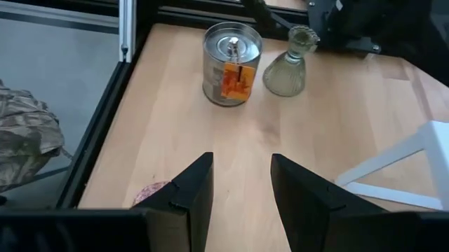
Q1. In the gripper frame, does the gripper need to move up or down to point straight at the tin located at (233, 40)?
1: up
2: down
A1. 1

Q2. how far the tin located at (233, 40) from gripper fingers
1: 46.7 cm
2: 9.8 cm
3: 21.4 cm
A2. 3

